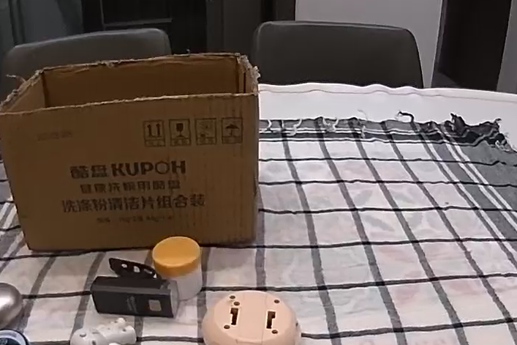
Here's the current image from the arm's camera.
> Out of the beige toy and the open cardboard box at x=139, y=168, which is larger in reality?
The open cardboard box
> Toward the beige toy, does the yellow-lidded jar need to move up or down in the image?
Down
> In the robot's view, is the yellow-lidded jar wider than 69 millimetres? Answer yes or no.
No
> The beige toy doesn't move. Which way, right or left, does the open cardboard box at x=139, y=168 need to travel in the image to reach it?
Right
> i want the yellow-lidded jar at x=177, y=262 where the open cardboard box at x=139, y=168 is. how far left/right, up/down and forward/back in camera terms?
Left: 36 millimetres, up: 78 millimetres, forward: 15 millimetres
